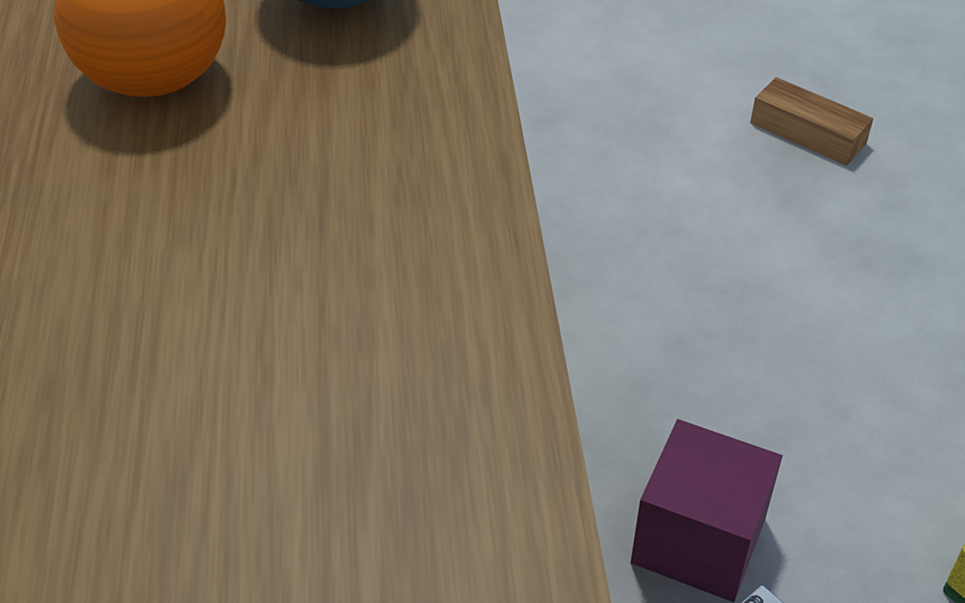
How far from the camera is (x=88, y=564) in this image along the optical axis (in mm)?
363

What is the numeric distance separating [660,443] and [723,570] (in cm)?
8.9

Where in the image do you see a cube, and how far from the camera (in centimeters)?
(704, 509), 56.5 centimeters

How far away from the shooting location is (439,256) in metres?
0.446

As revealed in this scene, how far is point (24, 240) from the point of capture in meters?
0.451

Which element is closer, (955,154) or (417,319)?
(417,319)

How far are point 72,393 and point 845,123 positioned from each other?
53.2 centimetres

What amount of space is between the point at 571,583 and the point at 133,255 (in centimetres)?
18.8

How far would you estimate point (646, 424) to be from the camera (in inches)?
25.94

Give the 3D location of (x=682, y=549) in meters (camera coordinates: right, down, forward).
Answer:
(0.087, 0.108, 0.579)

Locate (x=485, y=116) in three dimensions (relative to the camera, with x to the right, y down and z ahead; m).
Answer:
(0.001, -0.069, 0.499)

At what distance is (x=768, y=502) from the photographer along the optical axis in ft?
1.960

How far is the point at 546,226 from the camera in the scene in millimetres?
758

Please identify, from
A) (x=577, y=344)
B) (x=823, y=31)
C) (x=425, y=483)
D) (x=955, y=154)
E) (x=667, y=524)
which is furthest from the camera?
(x=823, y=31)

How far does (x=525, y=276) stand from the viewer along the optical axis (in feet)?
1.444

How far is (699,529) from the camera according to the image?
56.5 cm

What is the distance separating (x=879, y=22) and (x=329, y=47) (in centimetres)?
50.3

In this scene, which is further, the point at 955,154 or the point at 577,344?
the point at 955,154
